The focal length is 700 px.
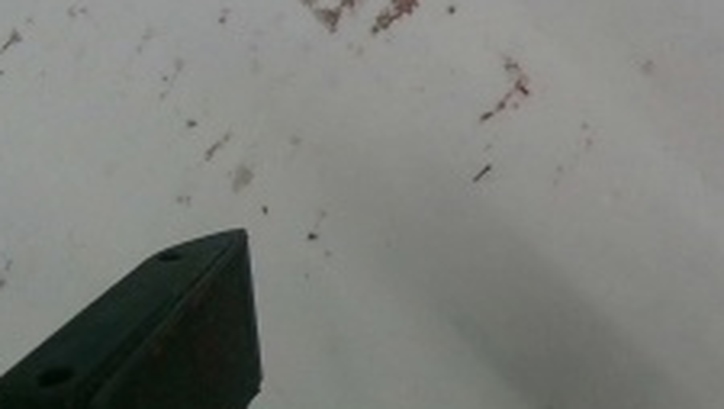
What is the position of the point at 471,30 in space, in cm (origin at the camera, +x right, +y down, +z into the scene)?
(2.5, -3.9, 15.5)

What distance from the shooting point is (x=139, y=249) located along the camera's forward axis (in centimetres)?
17.8

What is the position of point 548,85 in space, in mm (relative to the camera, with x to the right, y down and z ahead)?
(40, -26, 148)

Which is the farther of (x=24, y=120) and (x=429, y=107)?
(x=24, y=120)

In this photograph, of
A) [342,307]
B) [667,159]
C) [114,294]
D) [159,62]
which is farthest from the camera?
[159,62]

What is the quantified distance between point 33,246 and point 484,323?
114 mm

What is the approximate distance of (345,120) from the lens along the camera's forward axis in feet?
0.53

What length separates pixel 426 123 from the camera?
0.16m

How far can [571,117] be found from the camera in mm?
145

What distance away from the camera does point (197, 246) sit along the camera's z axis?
0.320 feet

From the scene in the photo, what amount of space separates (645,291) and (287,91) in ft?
0.30

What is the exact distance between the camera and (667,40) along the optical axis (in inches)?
5.50

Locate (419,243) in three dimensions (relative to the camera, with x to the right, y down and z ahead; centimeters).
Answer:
(1.3, 0.8, 15.3)

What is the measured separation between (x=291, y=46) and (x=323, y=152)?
2.7 centimetres

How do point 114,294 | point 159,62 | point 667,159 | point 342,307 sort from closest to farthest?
point 114,294 < point 667,159 < point 342,307 < point 159,62

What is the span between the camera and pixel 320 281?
0.526 feet

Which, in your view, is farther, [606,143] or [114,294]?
[606,143]

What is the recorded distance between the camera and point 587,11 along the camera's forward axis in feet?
0.48

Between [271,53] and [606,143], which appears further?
[271,53]

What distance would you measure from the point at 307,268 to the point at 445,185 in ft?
0.12

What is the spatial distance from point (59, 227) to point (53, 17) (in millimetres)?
54

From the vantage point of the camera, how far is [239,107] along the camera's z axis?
6.80 inches

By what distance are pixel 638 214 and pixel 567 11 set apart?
0.154 feet
